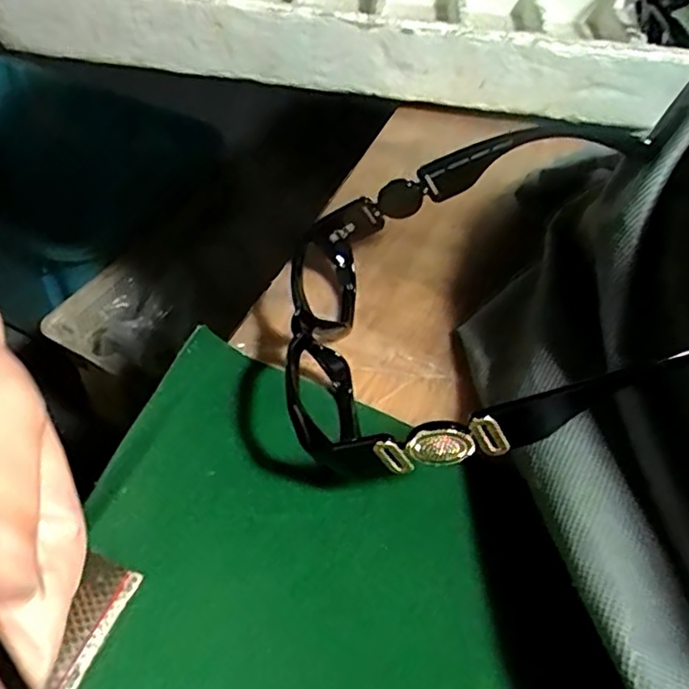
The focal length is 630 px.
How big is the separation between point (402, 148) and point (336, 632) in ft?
1.030

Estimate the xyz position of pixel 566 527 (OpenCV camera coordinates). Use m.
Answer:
(0.071, 0.059, 0.212)

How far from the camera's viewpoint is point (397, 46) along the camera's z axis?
41.1 cm

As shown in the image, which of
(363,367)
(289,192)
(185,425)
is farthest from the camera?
(289,192)

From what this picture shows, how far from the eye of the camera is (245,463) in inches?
9.84

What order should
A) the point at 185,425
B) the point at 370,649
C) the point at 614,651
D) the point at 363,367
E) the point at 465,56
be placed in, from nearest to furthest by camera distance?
1. the point at 614,651
2. the point at 370,649
3. the point at 185,425
4. the point at 363,367
5. the point at 465,56

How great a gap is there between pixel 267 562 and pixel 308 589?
1.7 cm

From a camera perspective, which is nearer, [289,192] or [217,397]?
[217,397]

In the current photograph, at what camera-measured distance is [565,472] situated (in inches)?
8.82

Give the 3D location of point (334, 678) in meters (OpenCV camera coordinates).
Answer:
(-0.004, 0.107, 0.206)

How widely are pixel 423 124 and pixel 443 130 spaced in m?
0.015

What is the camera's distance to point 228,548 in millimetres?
228

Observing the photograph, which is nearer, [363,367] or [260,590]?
[260,590]

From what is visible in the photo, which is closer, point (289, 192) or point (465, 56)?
point (465, 56)

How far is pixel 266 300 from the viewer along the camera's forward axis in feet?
1.025

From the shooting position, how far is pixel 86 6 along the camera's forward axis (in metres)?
0.405

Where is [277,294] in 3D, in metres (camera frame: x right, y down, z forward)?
(-0.034, -0.025, 0.313)

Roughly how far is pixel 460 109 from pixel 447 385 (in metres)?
0.247

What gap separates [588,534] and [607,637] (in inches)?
1.22

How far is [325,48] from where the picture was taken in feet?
1.354

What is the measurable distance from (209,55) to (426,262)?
0.224 meters

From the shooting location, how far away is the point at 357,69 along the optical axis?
423mm

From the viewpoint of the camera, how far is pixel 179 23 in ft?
1.340
